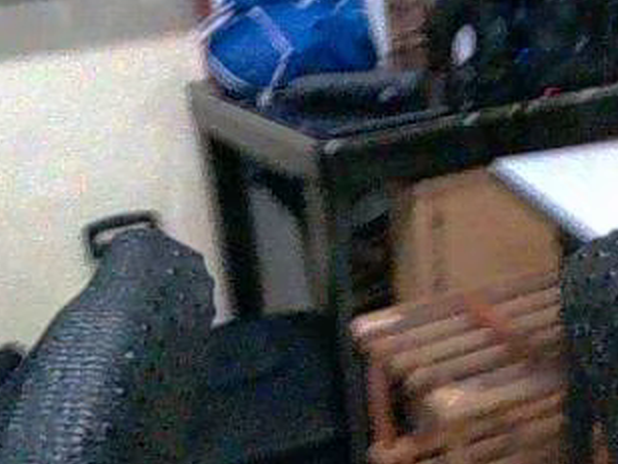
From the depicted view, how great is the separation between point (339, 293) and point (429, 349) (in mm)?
144

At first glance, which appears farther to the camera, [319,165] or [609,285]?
[319,165]

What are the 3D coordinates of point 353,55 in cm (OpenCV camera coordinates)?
(6.8, -27.6, 124.8)

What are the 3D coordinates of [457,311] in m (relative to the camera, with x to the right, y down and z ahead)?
(0.175, 0.093, 0.959)

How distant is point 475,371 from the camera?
34.03 inches

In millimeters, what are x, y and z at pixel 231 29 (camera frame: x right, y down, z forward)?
(-119, -310, 1226)

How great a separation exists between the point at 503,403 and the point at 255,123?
1.702 ft

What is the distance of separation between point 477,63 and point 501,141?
155 mm

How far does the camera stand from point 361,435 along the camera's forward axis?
1.044m

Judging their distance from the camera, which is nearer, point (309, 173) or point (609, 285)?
point (609, 285)

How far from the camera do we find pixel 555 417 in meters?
0.891

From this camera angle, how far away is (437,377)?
851 mm

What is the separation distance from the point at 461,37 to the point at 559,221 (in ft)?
1.862

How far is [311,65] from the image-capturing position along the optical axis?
1203 millimetres

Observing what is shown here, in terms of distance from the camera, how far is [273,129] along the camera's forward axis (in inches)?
41.26

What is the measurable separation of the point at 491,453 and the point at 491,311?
15.8 centimetres

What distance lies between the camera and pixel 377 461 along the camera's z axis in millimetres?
1016

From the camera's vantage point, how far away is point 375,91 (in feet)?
3.538

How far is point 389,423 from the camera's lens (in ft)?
3.292

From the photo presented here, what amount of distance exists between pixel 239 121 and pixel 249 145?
0.135 ft
